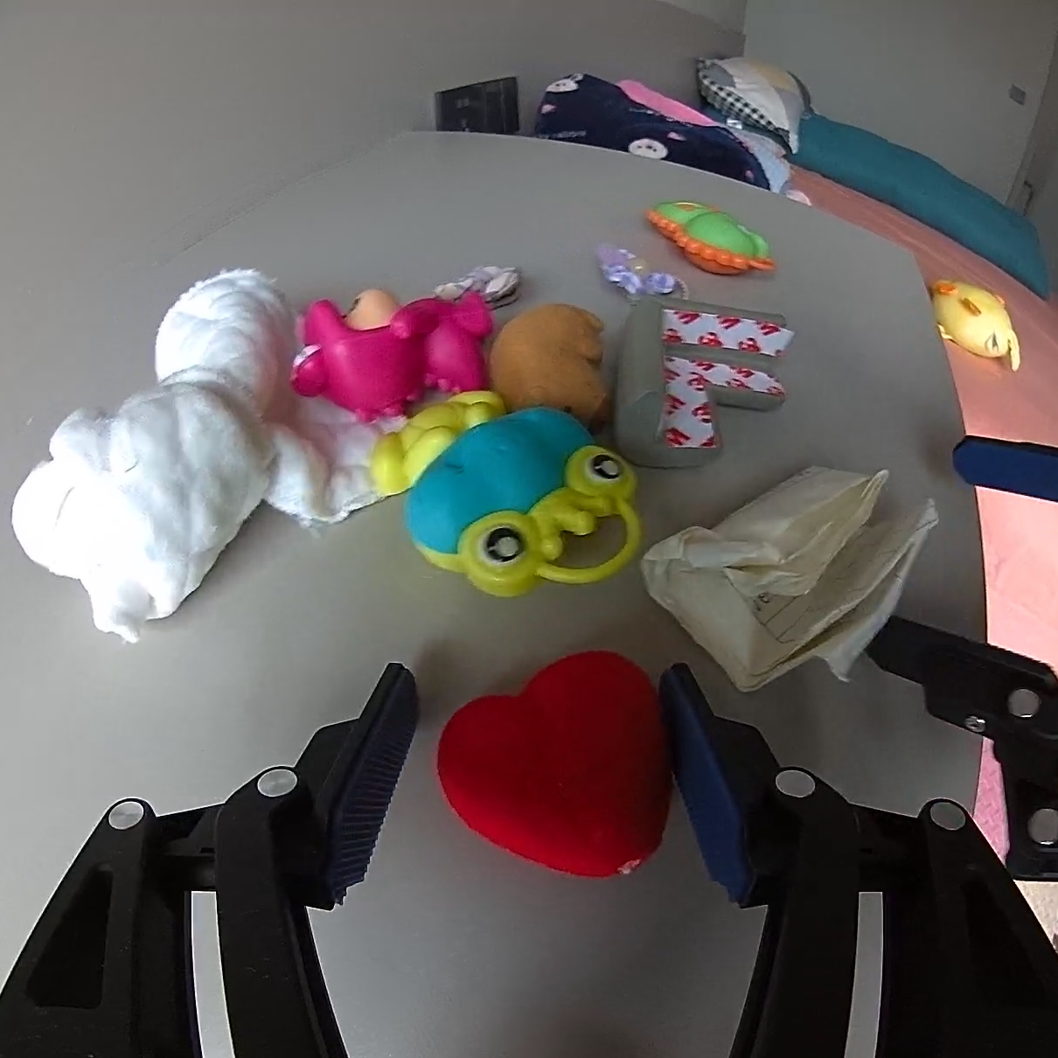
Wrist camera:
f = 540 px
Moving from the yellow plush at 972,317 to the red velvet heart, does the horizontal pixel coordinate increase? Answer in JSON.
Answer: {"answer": "no"}
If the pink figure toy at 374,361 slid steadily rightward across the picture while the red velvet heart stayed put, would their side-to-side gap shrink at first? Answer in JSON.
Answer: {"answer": "yes"}
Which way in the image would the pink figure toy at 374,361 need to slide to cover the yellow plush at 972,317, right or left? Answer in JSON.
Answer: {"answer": "right"}
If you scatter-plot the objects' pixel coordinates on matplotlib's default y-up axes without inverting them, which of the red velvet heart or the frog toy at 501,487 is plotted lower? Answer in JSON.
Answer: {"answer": "the frog toy"}
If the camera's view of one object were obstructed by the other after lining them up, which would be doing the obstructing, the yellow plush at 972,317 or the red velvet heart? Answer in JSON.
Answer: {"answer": "the red velvet heart"}
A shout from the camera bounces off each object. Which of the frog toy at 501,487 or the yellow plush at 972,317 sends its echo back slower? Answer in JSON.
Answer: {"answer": "the yellow plush"}
